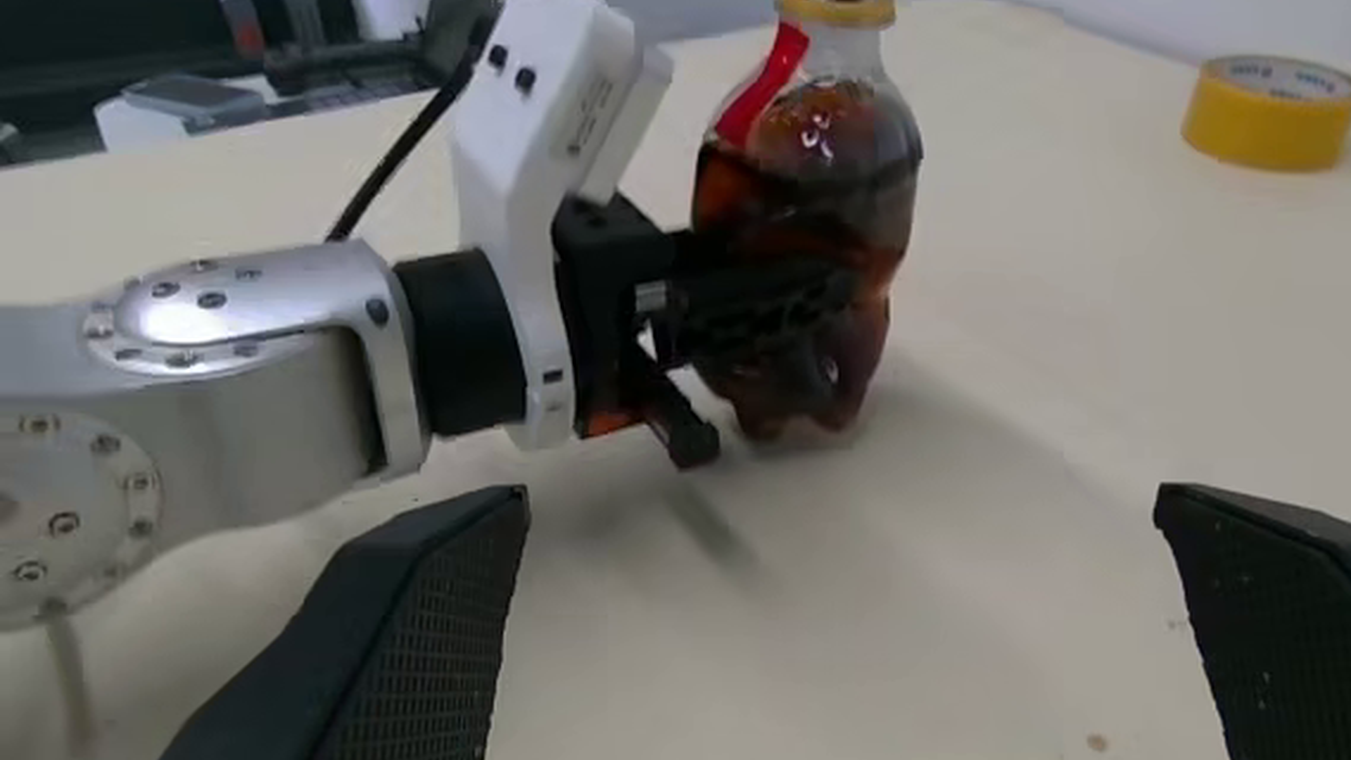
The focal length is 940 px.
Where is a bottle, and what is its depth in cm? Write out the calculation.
Location: (810, 157)
Opposite edges: (696, 174), (912, 205)
Size in pixels = √((912 − 696)² + (205 − 174)²) = 218 px
True size ≈ 6.4 cm
Distance = focal length × true size ÷ size in pixels = 940 × 6.4 ÷ 218 = 27.6 cm
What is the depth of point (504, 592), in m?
0.095
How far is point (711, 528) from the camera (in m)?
0.277
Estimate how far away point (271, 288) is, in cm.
20.7
